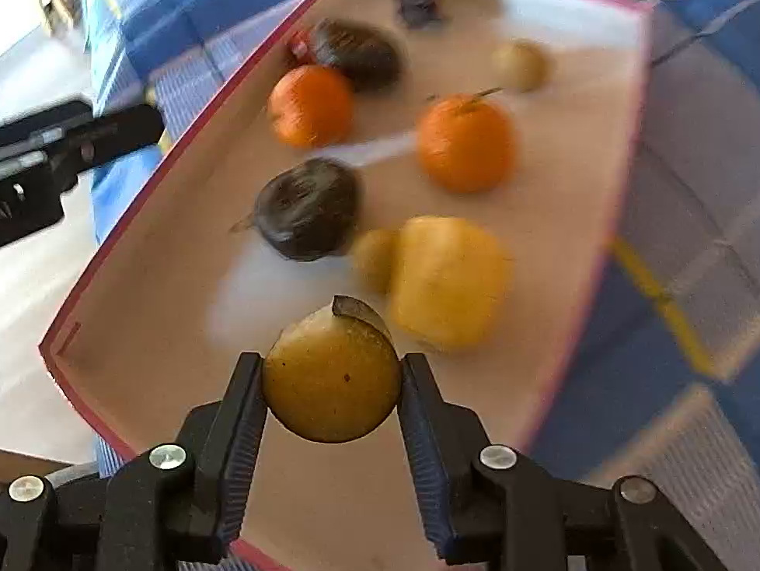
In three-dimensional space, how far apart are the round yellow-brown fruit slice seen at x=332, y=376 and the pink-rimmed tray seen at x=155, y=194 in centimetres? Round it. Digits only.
15

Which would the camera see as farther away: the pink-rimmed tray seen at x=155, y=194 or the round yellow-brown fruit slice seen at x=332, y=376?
pink-rimmed tray

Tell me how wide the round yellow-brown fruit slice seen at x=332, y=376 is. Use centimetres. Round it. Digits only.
3

